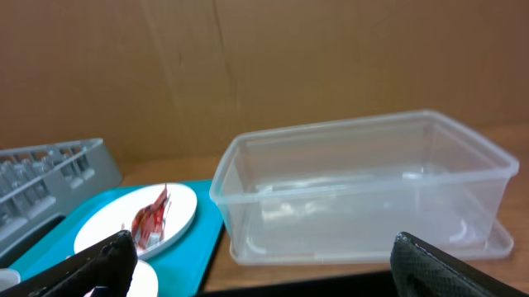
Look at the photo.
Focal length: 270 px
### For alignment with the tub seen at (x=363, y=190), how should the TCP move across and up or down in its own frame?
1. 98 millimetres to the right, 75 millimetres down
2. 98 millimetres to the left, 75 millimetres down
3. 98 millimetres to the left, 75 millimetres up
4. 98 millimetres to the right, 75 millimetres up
1

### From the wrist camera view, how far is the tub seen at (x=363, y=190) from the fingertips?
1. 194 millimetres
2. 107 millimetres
1

